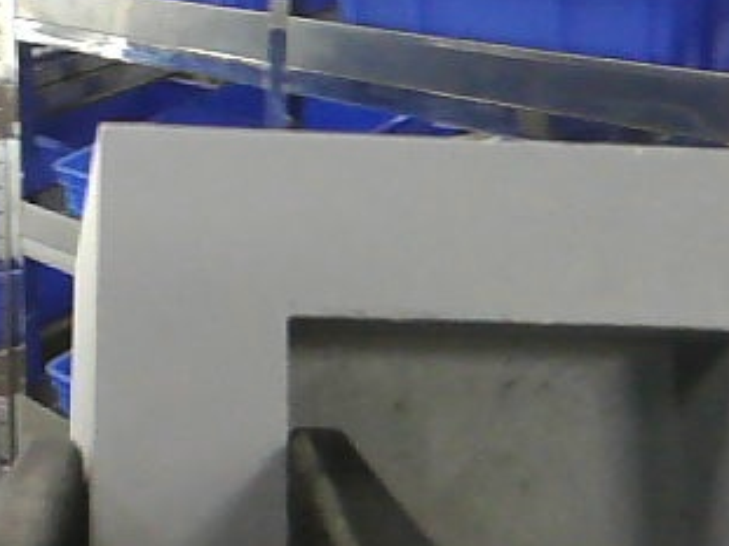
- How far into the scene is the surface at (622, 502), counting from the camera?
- 140 mm.
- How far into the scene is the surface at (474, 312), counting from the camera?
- 130 mm.
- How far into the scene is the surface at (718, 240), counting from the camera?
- 139 mm.
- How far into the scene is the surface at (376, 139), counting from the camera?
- 132 mm.
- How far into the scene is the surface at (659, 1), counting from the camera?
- 1299 mm.
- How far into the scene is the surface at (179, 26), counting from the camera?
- 1783 mm.
